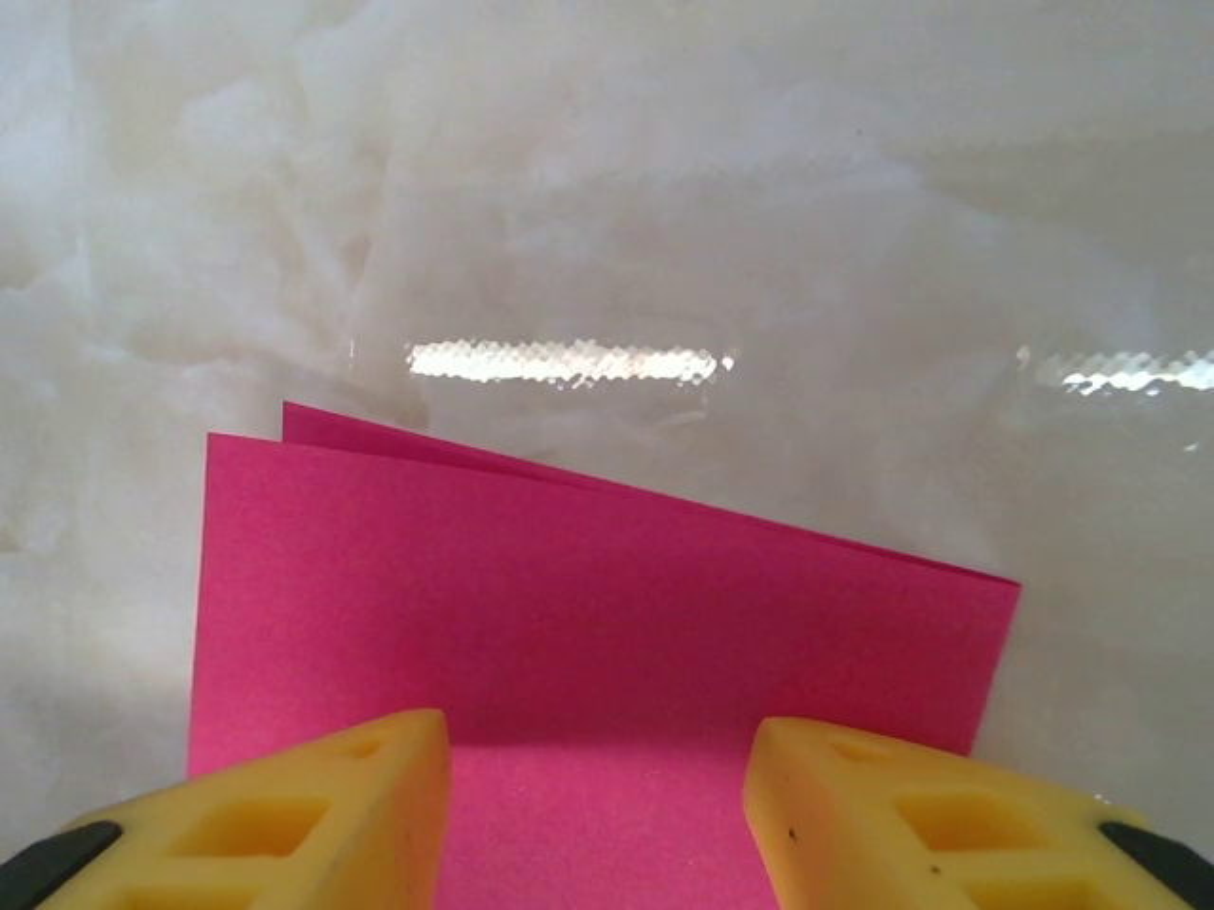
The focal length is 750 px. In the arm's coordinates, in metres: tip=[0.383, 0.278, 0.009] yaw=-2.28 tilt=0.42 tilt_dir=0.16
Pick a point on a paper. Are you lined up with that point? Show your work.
Paper: pixel (604, 636)
Where the gripper would land: (618, 734)
Gap right in the image ≈ -0.002 m
Gap up in the image ≈ 0.013 m
Image right, in the arm's axes = (cos(yaw), sin(yaw)) = (cos(-2.28), sin(-2.28)) = (-0.651, -0.759)
Image up, in the arm's axes = (-sin(yaw), cos(yaw)) = (0.759, -0.651)
Move = gap right * image right + gap up * image up = -0.002 * (-0.651, -0.759) + 0.013 * (0.759, -0.651) = (0.011, -0.007) m
Goal = tip + move = (0.383, 0.278) + (0.011, -0.007) = (0.394, 0.271) m
Distance to move = sqrt(0.011^2 + (-0.007)^2) = 0.013 m
Lined up (within 0.02 m)? 0.013 < 0.02, so yes
